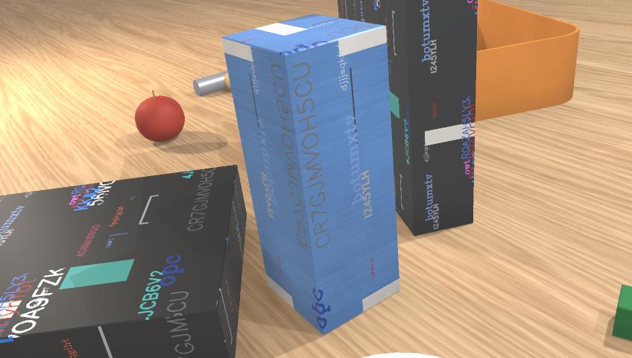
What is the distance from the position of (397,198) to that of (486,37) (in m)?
0.522

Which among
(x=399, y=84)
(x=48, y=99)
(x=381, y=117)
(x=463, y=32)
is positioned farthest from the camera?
(x=48, y=99)

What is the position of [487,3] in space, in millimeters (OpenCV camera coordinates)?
(273, -279, 885)

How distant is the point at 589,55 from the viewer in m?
0.854

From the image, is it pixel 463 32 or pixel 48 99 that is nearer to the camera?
pixel 463 32

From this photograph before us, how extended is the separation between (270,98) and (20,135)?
2.115 feet

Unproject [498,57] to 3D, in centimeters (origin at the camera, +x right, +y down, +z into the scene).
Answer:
(21.3, -14.2, 64.8)

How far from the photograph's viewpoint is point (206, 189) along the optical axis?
1.558 ft

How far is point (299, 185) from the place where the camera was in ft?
1.086

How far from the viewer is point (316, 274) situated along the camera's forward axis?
35.7 centimetres

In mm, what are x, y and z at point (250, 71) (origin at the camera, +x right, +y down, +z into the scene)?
(-39, -64, 331)

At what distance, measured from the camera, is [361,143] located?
344 mm

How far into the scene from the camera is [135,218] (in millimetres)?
445

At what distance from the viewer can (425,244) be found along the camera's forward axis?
0.463m

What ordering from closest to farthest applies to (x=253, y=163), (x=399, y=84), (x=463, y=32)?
(x=253, y=163)
(x=463, y=32)
(x=399, y=84)

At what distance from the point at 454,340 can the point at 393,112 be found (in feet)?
0.626

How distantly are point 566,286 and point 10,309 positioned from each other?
0.376m

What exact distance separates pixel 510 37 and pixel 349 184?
602mm

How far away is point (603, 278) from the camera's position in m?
0.401

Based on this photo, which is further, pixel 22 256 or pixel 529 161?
pixel 529 161

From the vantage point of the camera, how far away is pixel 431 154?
44.4 cm

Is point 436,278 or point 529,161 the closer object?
point 436,278

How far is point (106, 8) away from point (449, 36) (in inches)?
68.02
